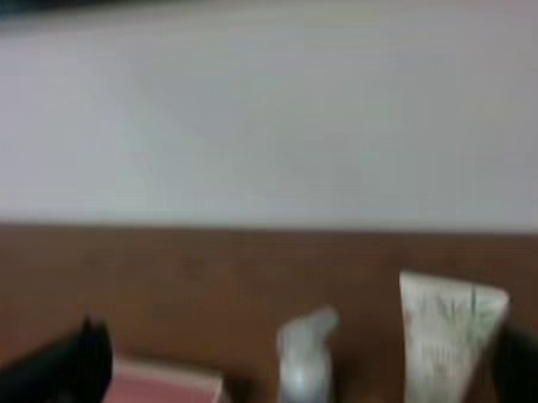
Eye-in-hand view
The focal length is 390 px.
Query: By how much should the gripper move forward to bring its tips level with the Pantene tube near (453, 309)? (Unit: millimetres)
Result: approx. 160 millimetres
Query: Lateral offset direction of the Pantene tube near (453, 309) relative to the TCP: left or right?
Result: right
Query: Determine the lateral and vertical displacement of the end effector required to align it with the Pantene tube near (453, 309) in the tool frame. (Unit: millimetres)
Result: right 113 millimetres; down 115 millimetres
